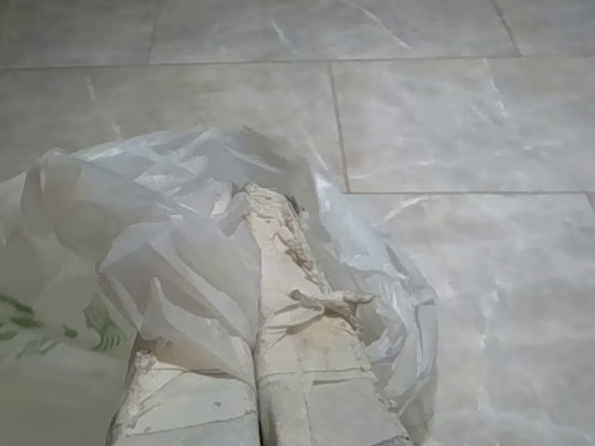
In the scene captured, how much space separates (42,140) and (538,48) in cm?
109.2

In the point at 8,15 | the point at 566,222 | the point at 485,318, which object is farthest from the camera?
the point at 8,15

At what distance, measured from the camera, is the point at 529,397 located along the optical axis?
0.904 metres

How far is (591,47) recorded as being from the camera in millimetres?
1490

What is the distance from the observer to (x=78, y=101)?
128.3cm

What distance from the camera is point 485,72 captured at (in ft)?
4.627

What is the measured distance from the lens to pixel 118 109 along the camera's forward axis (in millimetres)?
1274

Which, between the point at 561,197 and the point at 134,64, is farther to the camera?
the point at 134,64

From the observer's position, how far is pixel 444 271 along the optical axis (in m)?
1.038

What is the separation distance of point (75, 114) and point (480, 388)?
3.017 ft

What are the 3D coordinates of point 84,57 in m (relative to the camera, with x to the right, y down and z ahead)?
(-0.502, -0.391, 1.395)

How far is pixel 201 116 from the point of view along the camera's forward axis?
126.0 cm

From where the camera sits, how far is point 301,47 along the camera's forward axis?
1.451 meters

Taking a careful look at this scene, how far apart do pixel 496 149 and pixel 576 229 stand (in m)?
0.213

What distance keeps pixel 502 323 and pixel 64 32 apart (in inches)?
46.28

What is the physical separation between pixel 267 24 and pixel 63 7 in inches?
21.29

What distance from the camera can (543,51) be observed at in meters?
1.473

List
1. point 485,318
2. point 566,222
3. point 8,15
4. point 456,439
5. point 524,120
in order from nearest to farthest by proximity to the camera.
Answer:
point 456,439 → point 485,318 → point 566,222 → point 524,120 → point 8,15

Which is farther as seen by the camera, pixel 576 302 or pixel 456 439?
pixel 576 302

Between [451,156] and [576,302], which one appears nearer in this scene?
[576,302]

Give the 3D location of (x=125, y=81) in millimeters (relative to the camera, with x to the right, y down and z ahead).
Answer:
(-385, -317, 1337)

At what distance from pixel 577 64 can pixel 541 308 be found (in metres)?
0.676

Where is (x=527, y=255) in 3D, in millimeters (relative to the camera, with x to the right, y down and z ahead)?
(360, 53, 1074)
